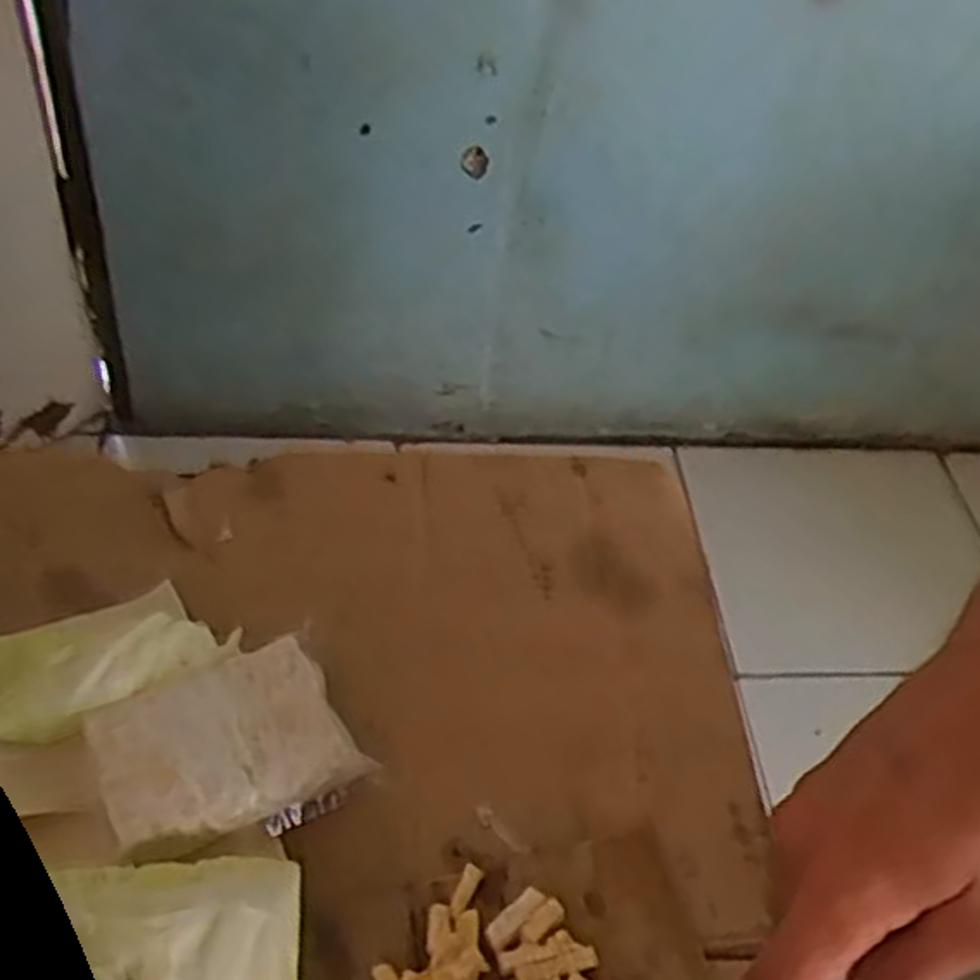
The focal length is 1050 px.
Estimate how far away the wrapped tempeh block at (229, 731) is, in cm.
42.3
